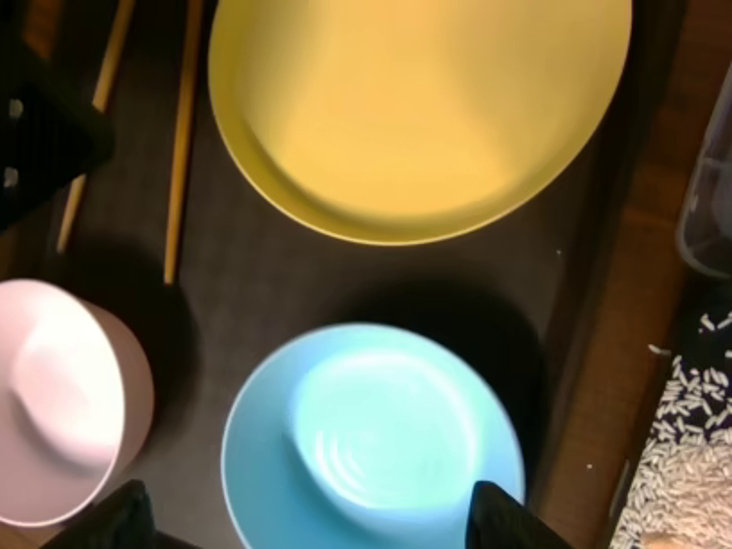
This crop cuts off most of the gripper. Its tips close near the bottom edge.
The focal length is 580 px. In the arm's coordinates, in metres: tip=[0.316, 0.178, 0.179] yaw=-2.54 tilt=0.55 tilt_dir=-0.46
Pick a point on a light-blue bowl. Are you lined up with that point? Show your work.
Light-blue bowl: pixel (370, 427)
Spot straight below the gripper: (416, 414)
Error right in the image: about -0.022 m
Error up in the image: about -0.007 m
Image right, in the arm's axes = (cos(yaw), sin(yaw)) = (cos(-2.54), sin(-2.54)) = (-0.824, -0.566)
Image up, in the arm's axes = (-sin(yaw), cos(yaw)) = (0.566, -0.824)
Move = error right * image right + error up * image up = -0.022 * (-0.824, -0.566) + (-0.007) * (0.566, -0.824) = (0.014, 0.018) m
New position = tip + move = (0.316, 0.178) + (0.014, 0.018) = (0.330, 0.196) m
Length of the move = sqrt(0.014^2 + 0.018^2) = 0.023 m
Lined up (within 0.02 m)? 0.023 >= 0.02, so no
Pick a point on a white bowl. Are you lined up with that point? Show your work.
White bowl: pixel (40, 393)
Spot straight below the gripper: (416, 414)
Error right in the image: about -0.212 m
Error up in the image: about 0.004 m
Image right, in the arm's axes = (cos(yaw), sin(yaw)) = (cos(-2.54), sin(-2.54)) = (-0.824, -0.566)
Image up, in the arm's axes = (-sin(yaw), cos(yaw)) = (0.566, -0.824)
Move = error right * image right + error up * image up = -0.212 * (-0.824, -0.566) + 0.004 * (0.566, -0.824) = (0.177, 0.117) m
New position = tip + move = (0.316, 0.178) + (0.177, 0.117) = (0.493, 0.295) m
Length of the move = sqrt(0.177^2 + 0.117^2) = 0.212 m
Lined up (within 0.02 m)? 0.212 >= 0.02, so no
